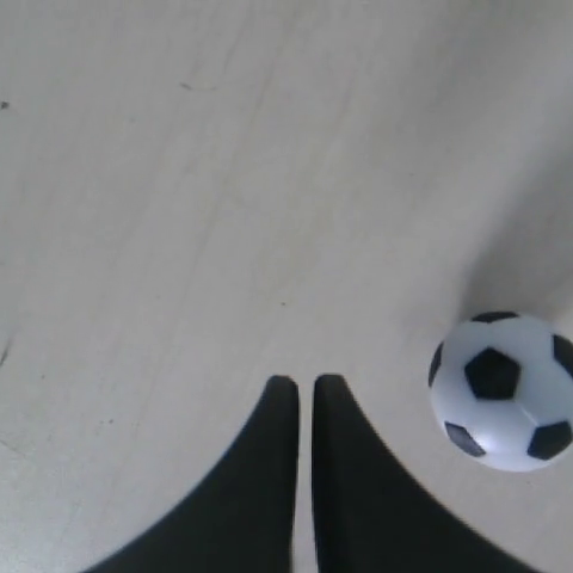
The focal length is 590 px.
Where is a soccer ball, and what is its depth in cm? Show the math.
Pixel: (512, 396)
Endpoints: (461, 449), (556, 333)
Apparent size = √((556 − 461)² + (449 − 333)²) = 150 px
True size ≈ 3.2 cm
Distance from the camera = focal length × true size ÷ apparent size = 590 × 3.2 ÷ 150 = 12.6 cm
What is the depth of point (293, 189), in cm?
13.1
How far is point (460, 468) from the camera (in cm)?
16.6
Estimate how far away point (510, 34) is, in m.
0.12
